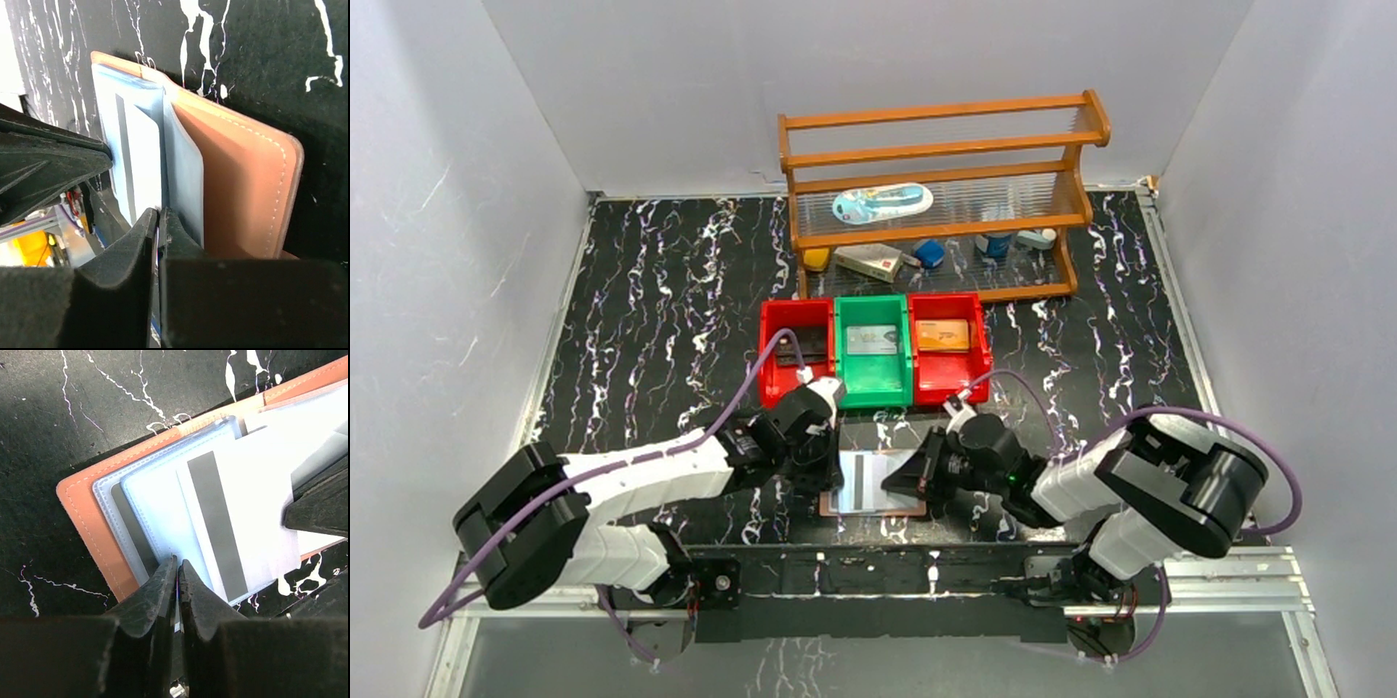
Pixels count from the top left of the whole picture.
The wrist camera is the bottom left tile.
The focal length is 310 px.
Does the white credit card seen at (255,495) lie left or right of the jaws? right
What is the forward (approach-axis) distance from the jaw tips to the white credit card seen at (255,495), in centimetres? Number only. 2.8
